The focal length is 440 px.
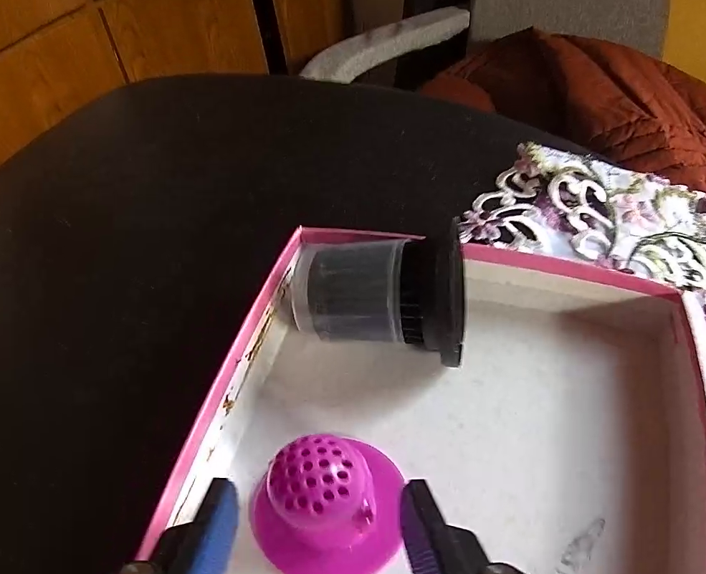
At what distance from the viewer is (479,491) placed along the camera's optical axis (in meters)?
0.142

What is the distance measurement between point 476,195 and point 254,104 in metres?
0.265

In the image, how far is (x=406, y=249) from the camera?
164 mm

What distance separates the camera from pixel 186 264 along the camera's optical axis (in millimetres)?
254

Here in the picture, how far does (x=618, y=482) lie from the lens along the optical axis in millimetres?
136

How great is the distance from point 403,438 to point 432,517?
0.221ft

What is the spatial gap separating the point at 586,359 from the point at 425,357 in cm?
7.5

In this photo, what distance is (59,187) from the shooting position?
38.0cm

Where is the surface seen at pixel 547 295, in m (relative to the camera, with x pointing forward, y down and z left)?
(0.189, 0.001, -0.089)

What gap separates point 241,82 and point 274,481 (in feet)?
1.606

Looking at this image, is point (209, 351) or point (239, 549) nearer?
point (239, 549)

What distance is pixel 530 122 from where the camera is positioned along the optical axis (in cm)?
53.8

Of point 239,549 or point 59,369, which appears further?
point 59,369

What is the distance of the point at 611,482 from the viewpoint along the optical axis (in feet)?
0.449

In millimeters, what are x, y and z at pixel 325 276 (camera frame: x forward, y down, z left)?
(170, -4, 11)

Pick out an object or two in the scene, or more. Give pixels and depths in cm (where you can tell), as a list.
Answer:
- pink-rimmed box [698,416]
- magenta perforated dome [325,521]: 11.0 cm

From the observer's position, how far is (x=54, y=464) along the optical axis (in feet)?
0.548

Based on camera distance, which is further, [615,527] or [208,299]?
[208,299]
